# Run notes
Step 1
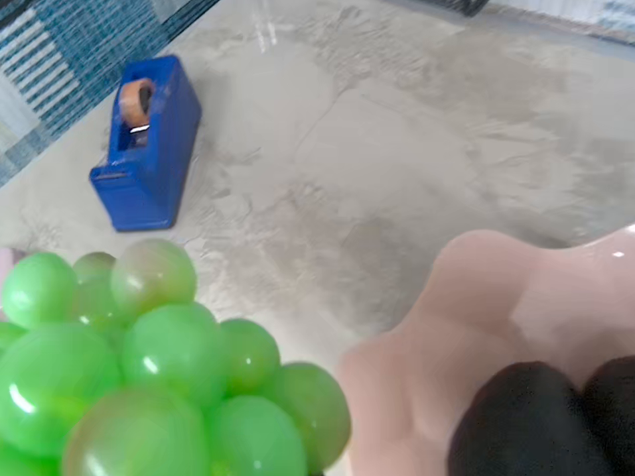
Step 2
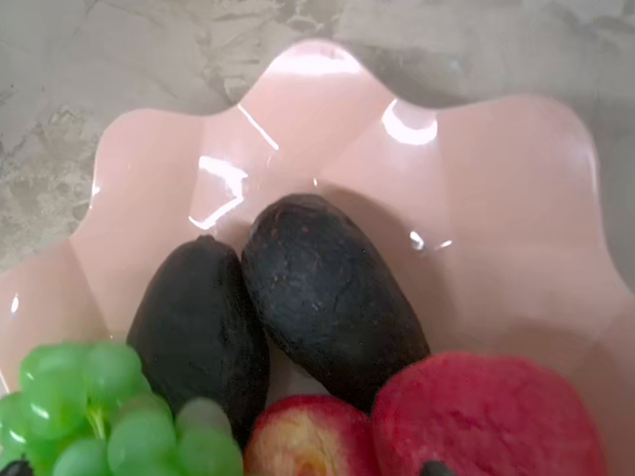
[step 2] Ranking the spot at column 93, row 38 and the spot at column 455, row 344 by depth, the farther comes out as the spot at column 93, row 38.
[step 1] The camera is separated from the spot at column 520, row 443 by 21.8 cm.
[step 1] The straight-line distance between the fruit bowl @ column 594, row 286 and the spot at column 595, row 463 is 8.7 cm.
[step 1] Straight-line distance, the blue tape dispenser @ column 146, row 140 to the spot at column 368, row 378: 26.9 cm.
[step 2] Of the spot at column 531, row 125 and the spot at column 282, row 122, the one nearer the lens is the spot at column 531, row 125.
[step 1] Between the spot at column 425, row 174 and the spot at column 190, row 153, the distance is 21.5 cm.
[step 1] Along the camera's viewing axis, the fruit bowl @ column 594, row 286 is 26.8 cm out.
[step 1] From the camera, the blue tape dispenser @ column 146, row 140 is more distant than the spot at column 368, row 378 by 13.4 cm.
